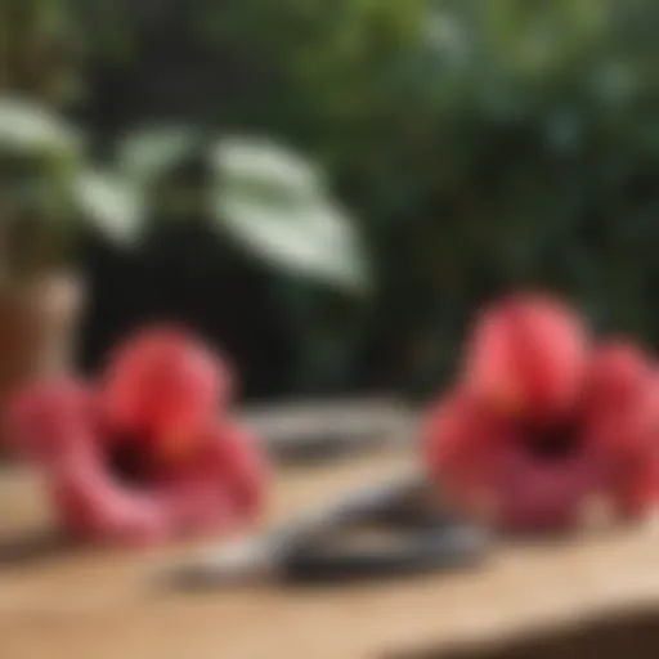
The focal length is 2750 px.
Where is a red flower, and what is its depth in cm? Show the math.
Location: (143, 444)
Edge pixels: (9, 424), (264, 465)
Apparent size = √((264 − 9)² + (465 − 424)²) = 258 px
Real size ≈ 12.4 cm
Depth = focal length × real size / apparent size = 2750 × 12.4 / 258 = 132.2 cm
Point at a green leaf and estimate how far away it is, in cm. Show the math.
Location: (286, 214)
Edge pixels: (216, 149), (366, 286)
Apparent size = √((366 − 216)² + (286 − 149)²) = 203 px
Real size ≈ 11.3 cm
Depth = focal length × real size / apparent size = 2750 × 11.3 / 203 = 153.1 cm
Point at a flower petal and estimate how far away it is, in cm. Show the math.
Location: (528, 357)
Edge pixels: (485, 399), (572, 312)
Apparent size = √((572 − 485)² + (399 − 312)²) = 123 px
Real size ≈ 6.0 cm
Depth = focal length × real size / apparent size = 2750 × 6.0 / 123 = 134.1 cm
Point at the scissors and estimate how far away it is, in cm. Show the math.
Location: (339, 548)
Edge pixels: (166, 572), (480, 528)
Apparent size = √((480 − 166)² + (572 − 528)²) = 317 px
Real size ≈ 14.3 cm
Depth = focal length × real size / apparent size = 2750 × 14.3 / 317 = 124.1 cm
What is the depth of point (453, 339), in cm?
178.6
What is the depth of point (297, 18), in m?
1.81
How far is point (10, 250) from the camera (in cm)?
152.2
